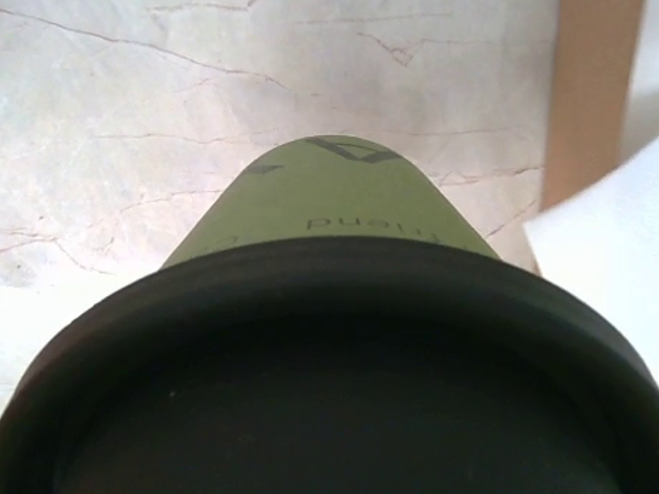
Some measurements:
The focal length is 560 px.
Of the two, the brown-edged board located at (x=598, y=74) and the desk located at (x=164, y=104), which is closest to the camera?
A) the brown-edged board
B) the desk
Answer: A) the brown-edged board
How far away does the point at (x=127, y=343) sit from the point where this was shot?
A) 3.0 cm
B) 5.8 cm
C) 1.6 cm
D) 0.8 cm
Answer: B) 5.8 cm
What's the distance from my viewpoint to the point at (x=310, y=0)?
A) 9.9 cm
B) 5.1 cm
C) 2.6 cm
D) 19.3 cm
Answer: D) 19.3 cm
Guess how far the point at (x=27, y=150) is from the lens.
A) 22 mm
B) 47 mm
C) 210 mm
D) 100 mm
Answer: C) 210 mm
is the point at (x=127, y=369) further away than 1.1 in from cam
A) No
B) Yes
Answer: B) Yes
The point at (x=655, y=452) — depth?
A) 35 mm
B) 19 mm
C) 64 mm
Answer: C) 64 mm
